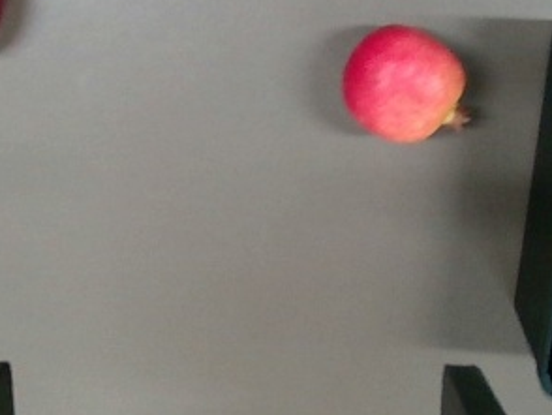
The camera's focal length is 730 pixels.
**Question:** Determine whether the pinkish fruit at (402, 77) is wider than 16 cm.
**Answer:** no

